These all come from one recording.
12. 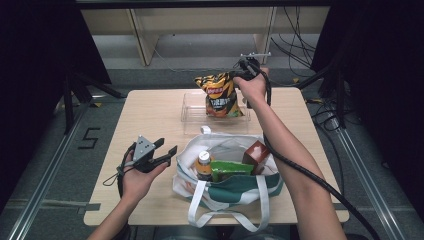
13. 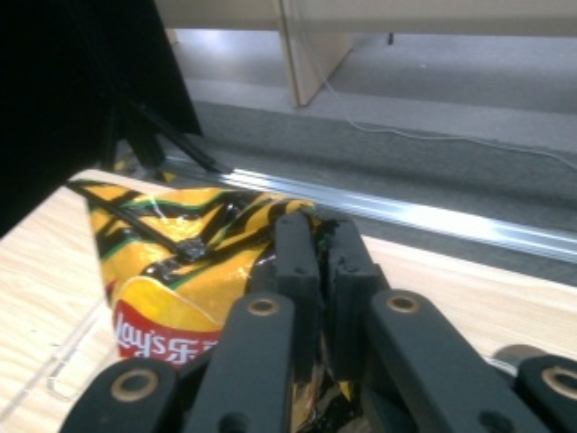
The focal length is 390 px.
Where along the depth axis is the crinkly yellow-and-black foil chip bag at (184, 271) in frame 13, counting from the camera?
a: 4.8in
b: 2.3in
a
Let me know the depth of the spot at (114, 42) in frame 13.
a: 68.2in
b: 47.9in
b
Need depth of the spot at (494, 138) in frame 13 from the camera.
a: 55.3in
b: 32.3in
a
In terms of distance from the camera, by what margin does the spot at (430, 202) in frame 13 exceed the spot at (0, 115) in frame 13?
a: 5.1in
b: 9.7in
b
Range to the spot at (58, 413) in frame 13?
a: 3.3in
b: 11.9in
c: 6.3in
b
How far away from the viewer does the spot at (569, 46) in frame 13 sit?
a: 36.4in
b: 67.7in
b
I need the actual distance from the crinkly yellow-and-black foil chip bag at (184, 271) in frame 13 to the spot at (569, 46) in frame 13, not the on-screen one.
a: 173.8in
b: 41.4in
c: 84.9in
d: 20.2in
c
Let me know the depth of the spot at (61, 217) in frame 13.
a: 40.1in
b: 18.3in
b
